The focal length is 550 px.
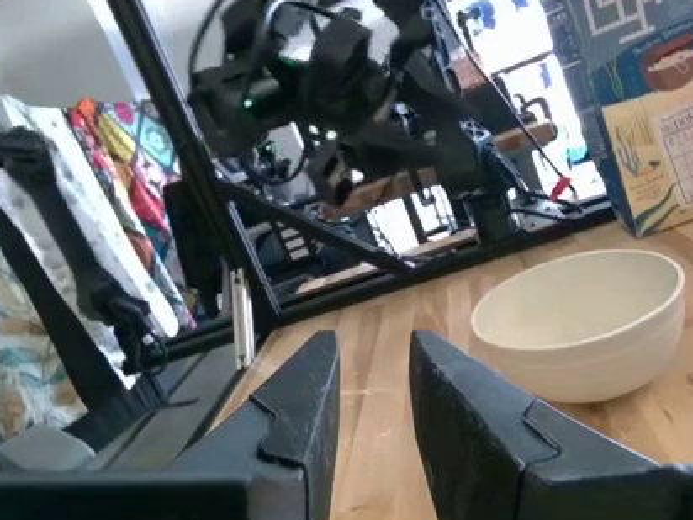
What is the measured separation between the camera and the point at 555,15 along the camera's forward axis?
601 millimetres

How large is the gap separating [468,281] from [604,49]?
297 mm

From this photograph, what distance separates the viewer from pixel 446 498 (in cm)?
8.5

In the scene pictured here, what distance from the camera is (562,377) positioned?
359mm

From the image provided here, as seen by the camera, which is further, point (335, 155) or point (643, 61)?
point (643, 61)

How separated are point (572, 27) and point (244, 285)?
537mm

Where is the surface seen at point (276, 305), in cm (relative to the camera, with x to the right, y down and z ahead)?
(-10.8, 7.0, 84.3)

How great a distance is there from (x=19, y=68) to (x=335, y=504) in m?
3.98

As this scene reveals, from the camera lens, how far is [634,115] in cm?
59.7

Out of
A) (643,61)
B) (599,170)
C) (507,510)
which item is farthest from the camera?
(599,170)

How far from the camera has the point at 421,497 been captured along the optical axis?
359mm

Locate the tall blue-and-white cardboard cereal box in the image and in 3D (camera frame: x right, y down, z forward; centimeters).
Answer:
(687,105), at (35.9, -16.3, 58.4)

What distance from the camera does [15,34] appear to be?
3425 mm

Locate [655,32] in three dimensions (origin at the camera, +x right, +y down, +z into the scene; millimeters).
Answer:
(320, -236, 575)

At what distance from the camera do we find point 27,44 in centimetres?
343.3

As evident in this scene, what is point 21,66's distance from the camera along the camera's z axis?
3469 millimetres

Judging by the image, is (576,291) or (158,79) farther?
(158,79)

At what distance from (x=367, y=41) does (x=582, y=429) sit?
426 millimetres
